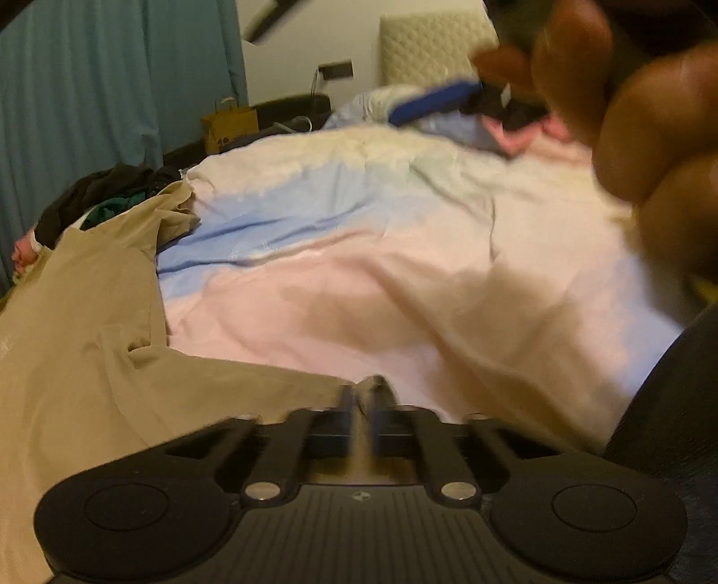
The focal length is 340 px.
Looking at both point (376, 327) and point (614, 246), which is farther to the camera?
point (614, 246)

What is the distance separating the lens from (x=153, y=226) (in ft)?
1.209

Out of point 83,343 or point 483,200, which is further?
point 483,200

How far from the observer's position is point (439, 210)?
38.1cm

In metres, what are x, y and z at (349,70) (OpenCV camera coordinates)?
(-0.052, -1.117, 1.249)

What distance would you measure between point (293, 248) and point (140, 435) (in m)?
0.230

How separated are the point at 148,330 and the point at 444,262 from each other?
0.253m

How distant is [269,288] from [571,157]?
2.141 ft

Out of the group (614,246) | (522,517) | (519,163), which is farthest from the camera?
(519,163)

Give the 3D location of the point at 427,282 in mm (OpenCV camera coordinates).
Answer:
(46, -20, 227)

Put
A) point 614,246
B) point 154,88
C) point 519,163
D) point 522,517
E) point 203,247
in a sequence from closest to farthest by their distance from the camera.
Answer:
1. point 522,517
2. point 614,246
3. point 203,247
4. point 519,163
5. point 154,88

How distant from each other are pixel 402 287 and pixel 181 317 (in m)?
0.181

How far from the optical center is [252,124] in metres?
1.370

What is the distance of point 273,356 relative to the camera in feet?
0.663

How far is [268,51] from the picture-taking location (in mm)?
1342

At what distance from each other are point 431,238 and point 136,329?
28.6cm

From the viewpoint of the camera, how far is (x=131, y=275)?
0.301 m

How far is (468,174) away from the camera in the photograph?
1.545 feet

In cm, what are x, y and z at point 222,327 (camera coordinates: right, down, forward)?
(-10.2, 1.2, 23.1)

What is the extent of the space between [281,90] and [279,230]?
1.603m

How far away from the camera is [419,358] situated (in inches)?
7.43

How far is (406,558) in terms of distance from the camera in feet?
0.139

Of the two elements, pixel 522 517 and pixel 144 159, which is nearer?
pixel 522 517
